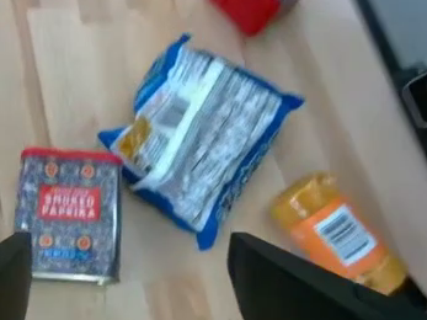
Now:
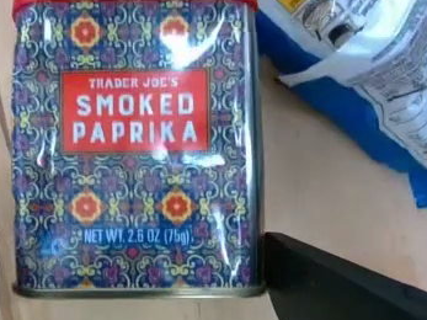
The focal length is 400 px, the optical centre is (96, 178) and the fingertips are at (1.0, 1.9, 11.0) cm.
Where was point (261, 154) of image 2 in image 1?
[120, 223]
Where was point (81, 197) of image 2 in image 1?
[44, 236]
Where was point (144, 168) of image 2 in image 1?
[71, 226]
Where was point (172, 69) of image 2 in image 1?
[86, 187]
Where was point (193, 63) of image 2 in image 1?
[94, 185]
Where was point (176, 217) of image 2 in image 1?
[83, 247]
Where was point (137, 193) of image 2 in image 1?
[67, 236]
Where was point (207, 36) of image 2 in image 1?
[101, 175]
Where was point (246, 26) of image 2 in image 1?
[116, 171]
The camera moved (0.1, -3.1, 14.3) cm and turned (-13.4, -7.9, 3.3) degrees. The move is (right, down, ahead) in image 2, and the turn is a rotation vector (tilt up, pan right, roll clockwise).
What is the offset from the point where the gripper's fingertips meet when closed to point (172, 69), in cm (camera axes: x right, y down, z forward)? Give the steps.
Same point in image 1: (86, 187)
Lens distortion: too large to triangulate
Depth by eye ≈ 9.8 cm
Right of the camera = (x − centre x) × depth / focal length = (172 − 96) × 9.8 / 400 = 1.9 cm
Down from the camera = (y − centre y) × depth / focal length = (69 − 178) × 9.8 / 400 = -2.7 cm
Offset = (right, down, depth) − fingertips = (1.9, -2.7, 9.8) − (1.0, 1.9, 11.0) = (0.9, -4.6, -1.2) cm
Between the fingers? no
